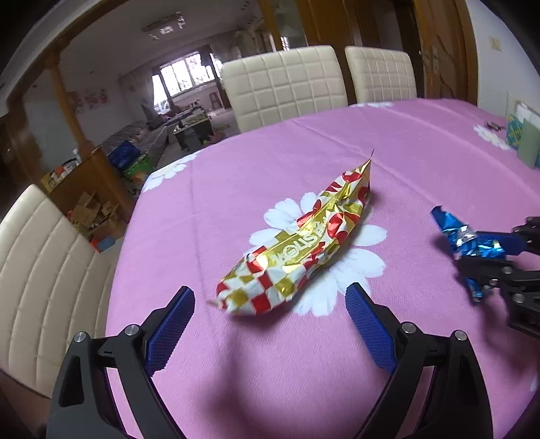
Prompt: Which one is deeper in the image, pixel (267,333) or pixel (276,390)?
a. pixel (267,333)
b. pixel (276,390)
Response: a

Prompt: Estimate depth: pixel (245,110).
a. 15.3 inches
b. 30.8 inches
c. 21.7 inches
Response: c

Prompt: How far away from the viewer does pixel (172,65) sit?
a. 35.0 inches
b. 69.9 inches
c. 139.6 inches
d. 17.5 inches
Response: c

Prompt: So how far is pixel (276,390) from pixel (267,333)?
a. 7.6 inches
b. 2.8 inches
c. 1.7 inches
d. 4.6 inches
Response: c

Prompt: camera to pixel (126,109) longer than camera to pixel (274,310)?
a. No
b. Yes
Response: b

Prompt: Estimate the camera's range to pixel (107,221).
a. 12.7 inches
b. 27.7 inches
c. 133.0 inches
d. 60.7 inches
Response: d

